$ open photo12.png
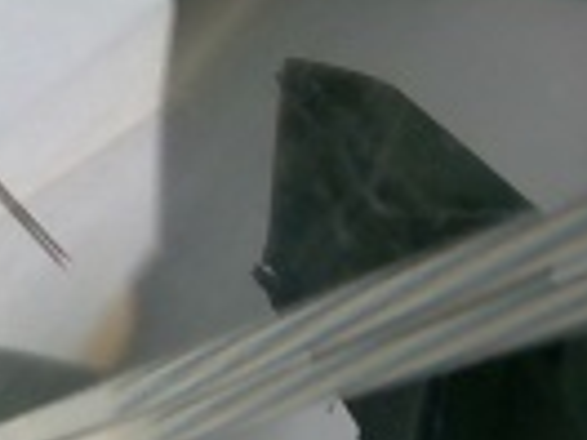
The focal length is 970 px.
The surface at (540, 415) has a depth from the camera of 3 inches.
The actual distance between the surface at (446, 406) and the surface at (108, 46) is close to 17 inches.
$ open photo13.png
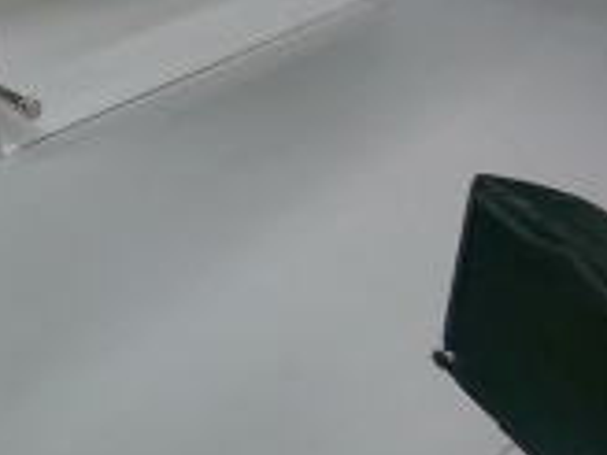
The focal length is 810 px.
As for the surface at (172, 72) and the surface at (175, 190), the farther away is the surface at (172, 72).
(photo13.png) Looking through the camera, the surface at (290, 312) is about 10 inches away.
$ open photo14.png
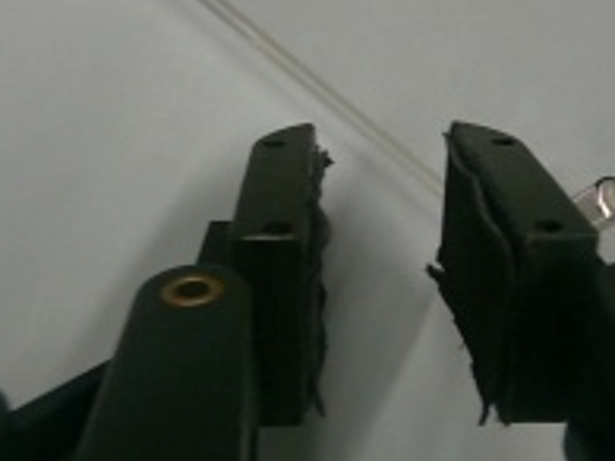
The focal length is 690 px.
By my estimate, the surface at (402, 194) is 5 inches from the camera.
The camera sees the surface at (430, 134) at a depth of 5 inches.
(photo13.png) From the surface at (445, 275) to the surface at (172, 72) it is 6 inches.
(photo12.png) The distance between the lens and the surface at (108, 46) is 19 inches.
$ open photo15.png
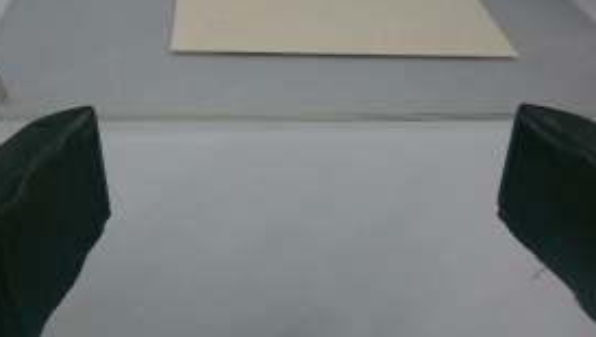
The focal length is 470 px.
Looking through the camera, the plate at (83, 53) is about 9 inches away.
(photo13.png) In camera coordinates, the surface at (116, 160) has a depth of 11 inches.
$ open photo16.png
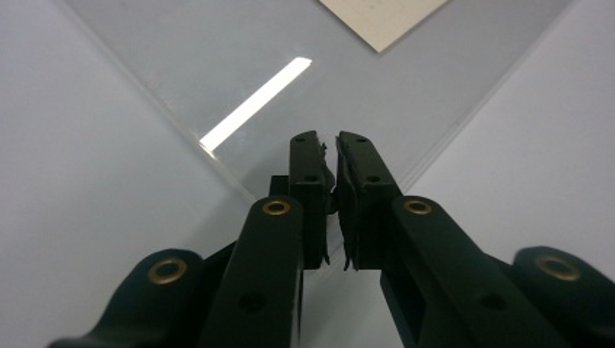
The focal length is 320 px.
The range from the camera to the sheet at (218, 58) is 5 inches.
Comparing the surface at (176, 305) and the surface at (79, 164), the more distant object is the surface at (79, 164).
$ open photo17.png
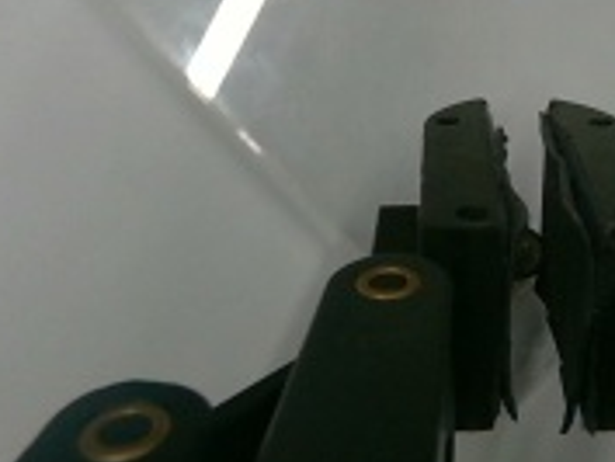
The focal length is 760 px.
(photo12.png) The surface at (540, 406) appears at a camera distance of 3 inches.
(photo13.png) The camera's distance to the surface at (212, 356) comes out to 9 inches.
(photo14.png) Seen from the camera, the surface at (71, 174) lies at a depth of 5 inches.
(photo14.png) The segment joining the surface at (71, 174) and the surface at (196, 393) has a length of 3 inches.
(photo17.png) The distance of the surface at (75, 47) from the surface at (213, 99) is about 1 inch.
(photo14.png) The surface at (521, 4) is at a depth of 6 inches.
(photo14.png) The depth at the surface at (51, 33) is 5 inches.
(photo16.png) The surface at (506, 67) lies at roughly 6 inches from the camera.
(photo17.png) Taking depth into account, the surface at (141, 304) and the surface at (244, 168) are 1 inch apart.
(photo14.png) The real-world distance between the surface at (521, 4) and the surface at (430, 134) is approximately 2 inches.
